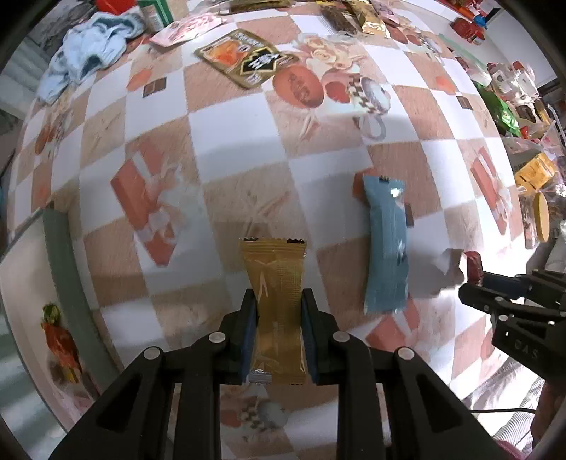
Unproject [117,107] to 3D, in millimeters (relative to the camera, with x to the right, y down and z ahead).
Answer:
(-161, -134, 142)

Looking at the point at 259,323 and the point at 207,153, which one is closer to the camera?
the point at 259,323

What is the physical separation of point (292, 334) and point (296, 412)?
0.109 meters

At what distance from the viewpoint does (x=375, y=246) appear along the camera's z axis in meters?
0.136

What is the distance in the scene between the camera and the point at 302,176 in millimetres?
149

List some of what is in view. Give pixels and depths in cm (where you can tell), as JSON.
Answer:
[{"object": "green-rimmed white tray", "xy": [60, 265]}, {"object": "red-wrapped snack", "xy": [60, 343]}, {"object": "checked tablecloth", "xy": [230, 134], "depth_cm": 14.7}, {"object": "blue cloth", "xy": [92, 46]}, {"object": "light blue snack bar", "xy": [387, 248], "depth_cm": 13.5}, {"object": "gold snack pouch", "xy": [248, 58], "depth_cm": 14.4}]

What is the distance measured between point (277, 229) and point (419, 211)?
11.9 centimetres

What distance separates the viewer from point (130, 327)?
14.1cm

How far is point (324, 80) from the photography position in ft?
0.494

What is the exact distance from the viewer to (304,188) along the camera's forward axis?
14.9cm

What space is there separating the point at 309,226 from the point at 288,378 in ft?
0.321

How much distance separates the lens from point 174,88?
0.145 metres

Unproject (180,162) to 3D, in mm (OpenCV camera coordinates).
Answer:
(-73, -59, 145)

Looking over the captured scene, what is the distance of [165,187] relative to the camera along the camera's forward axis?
0.473ft

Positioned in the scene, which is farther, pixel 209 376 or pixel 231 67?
pixel 231 67

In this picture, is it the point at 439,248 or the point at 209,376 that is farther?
the point at 439,248

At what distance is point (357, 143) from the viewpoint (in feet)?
0.495

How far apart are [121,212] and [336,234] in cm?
16.9
